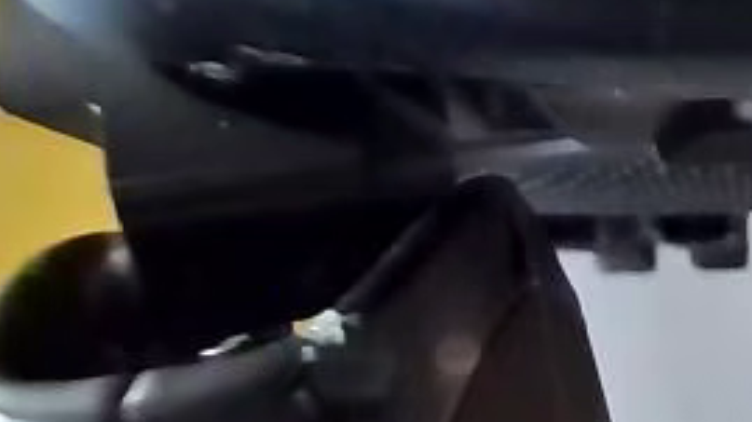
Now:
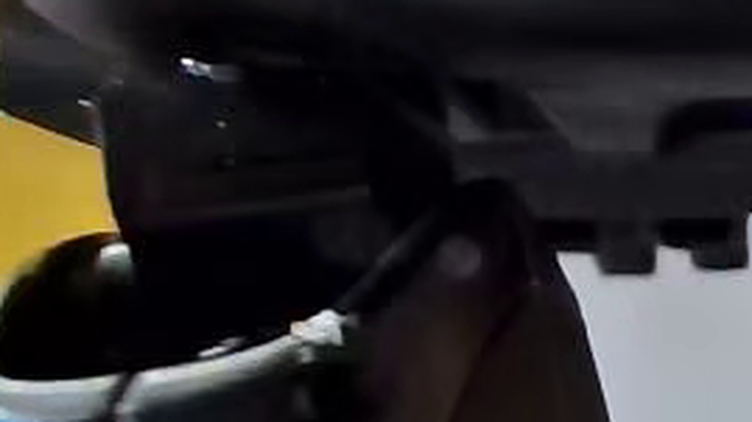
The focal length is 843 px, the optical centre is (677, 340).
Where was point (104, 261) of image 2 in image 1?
on the gripper
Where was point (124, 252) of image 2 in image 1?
on the gripper
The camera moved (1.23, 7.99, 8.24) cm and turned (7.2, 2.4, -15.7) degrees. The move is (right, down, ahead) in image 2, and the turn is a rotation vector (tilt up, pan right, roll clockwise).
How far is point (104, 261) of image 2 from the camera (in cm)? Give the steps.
In image 1: it moves with the camera, so can't triangulate
Depth by eye ~ 7.1 cm
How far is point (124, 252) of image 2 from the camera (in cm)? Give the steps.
In image 1: it moves with the camera, so can't triangulate
Depth by eye ~ 7.0 cm
